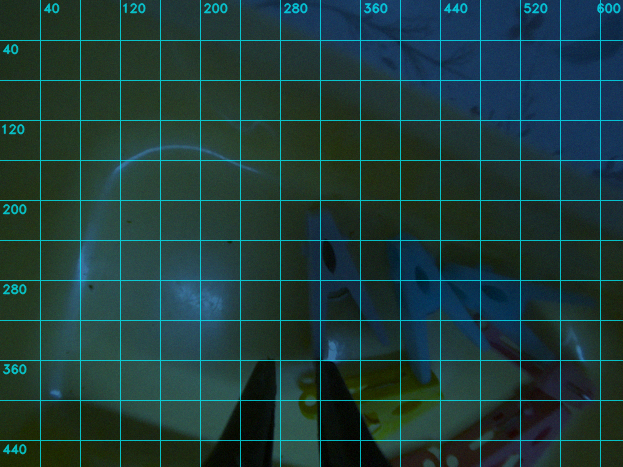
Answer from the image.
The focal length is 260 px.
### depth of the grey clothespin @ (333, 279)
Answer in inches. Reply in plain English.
Close to 4.1 inches.

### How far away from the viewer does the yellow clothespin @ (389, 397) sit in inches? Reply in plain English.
About 4.1 inches.

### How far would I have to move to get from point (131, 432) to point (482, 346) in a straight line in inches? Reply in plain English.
approx 6.0 inches

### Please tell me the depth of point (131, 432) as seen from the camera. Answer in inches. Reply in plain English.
About 4.3 inches from the camera.

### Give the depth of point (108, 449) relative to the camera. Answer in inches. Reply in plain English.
Roughly 4.3 inches.

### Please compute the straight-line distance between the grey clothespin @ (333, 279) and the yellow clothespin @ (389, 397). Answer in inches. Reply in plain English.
Approximately 1.9 inches.

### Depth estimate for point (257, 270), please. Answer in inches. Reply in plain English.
4.0 inches or so.

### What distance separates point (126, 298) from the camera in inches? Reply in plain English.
Depth: 3.9 inches.

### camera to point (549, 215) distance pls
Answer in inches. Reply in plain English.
About 4.6 inches.

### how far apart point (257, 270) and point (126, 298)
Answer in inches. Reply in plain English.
It's about 2.1 inches.

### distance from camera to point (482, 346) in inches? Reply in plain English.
That's 4.3 inches.

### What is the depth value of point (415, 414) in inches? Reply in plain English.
I'd say 4.3 inches.

